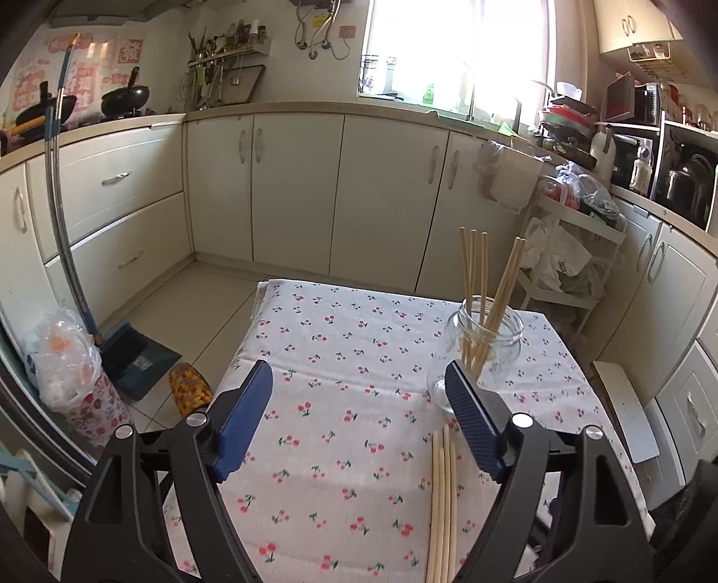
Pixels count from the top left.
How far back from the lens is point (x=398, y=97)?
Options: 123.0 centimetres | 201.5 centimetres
123.0 centimetres
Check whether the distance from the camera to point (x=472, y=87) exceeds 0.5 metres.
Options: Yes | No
Yes
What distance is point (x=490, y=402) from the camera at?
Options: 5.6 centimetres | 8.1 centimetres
8.1 centimetres
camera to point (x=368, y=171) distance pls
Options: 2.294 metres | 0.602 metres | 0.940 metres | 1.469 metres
0.940 metres
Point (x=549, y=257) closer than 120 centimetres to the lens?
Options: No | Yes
Yes
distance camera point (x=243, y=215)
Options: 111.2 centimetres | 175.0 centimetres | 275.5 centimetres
111.2 centimetres
